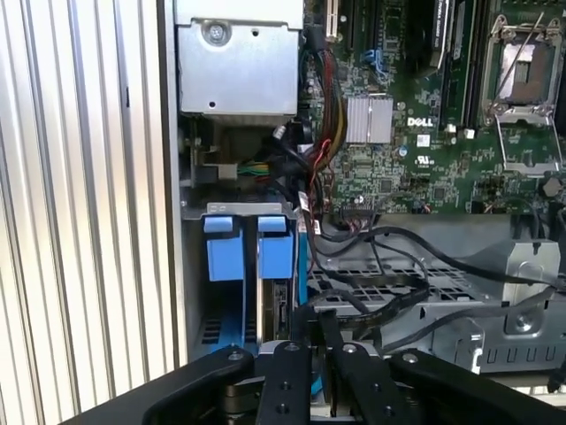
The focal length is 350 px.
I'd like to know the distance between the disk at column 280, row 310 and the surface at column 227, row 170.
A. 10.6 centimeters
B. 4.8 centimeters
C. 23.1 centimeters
A.

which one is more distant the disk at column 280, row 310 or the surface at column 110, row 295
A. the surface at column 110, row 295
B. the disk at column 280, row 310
A.

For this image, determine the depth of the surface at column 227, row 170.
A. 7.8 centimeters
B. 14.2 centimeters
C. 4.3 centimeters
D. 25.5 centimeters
D.

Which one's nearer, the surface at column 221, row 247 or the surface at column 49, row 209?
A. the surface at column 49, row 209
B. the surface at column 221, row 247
B.

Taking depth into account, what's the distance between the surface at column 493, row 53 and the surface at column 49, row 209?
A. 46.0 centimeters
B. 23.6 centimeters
A.

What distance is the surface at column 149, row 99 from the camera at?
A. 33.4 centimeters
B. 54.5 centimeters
A.

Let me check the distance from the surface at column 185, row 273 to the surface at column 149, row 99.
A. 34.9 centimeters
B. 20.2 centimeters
B.

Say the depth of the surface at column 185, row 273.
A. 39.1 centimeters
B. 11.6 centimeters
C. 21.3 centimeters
C.

